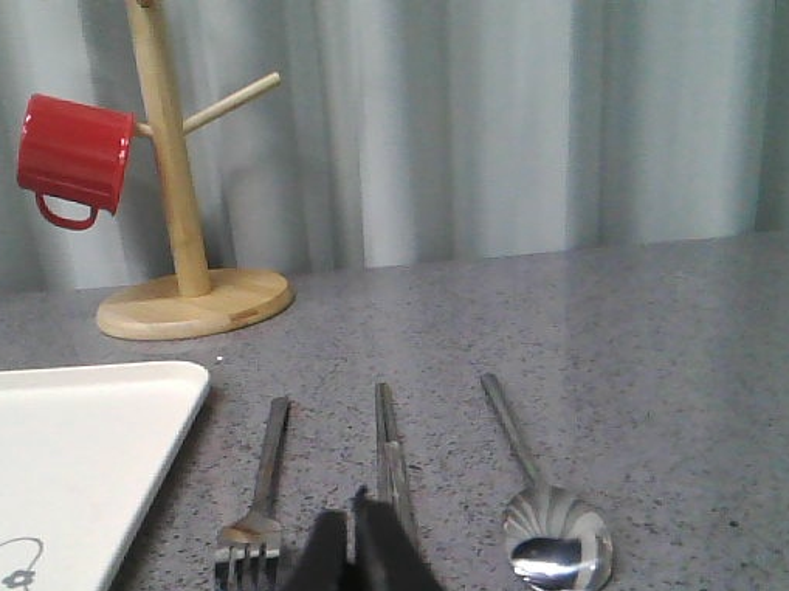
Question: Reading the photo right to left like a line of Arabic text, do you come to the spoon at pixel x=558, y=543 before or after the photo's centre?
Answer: before

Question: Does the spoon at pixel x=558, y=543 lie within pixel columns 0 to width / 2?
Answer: no

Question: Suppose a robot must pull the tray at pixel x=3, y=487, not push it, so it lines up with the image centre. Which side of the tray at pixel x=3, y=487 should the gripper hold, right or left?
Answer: right

